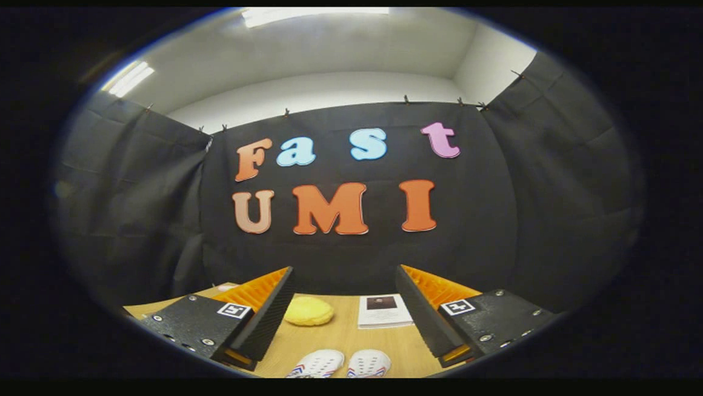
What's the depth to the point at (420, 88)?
Around 43.5 inches.
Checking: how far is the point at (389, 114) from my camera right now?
Approximately 34.3 inches.
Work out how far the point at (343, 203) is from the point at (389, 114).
~21.3 inches
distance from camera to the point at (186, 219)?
34.4 inches or so.
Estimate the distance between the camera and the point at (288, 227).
The point at (288, 227) sits about 33.9 inches away.
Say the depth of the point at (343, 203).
33.2 inches, roughly.
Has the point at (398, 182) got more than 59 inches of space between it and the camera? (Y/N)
N
